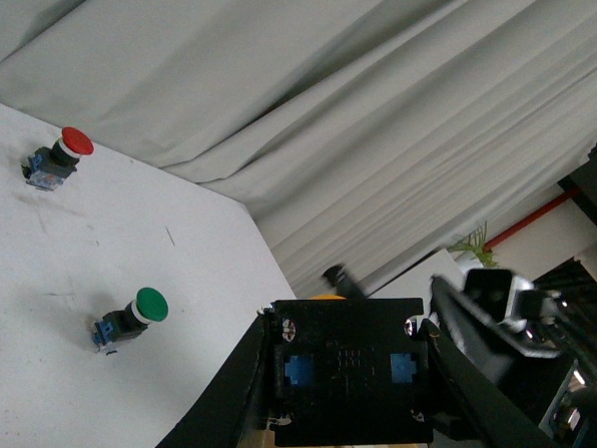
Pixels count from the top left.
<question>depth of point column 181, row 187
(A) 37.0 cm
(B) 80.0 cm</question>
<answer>(B)</answer>
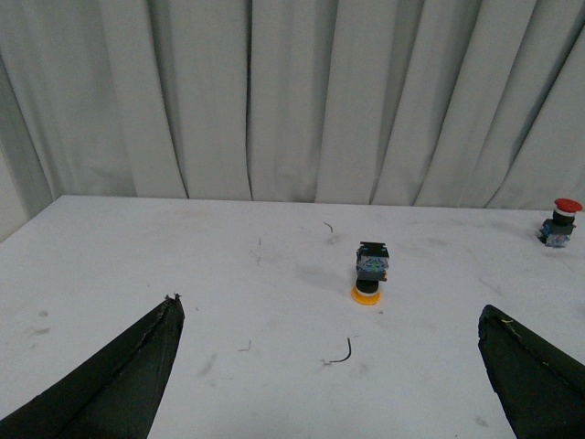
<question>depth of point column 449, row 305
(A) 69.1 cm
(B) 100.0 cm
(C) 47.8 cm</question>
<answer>(C)</answer>
